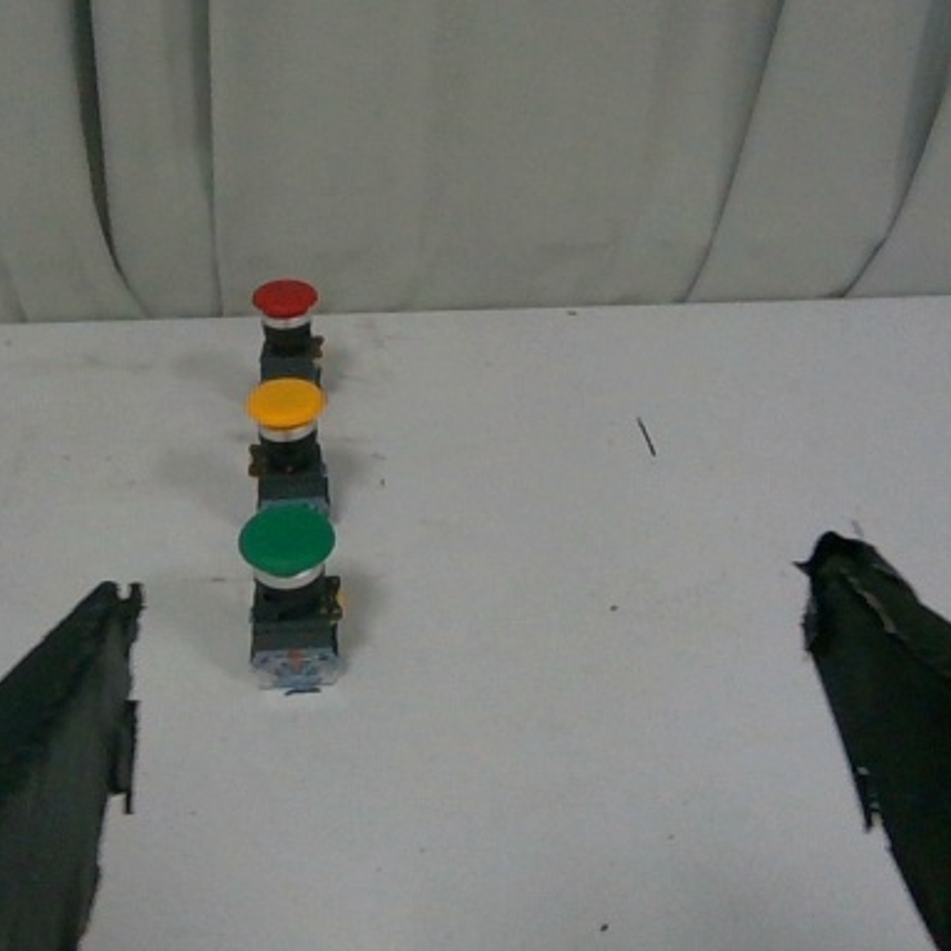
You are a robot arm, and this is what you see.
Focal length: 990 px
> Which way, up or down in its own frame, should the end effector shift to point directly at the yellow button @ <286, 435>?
down
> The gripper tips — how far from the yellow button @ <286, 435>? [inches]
15
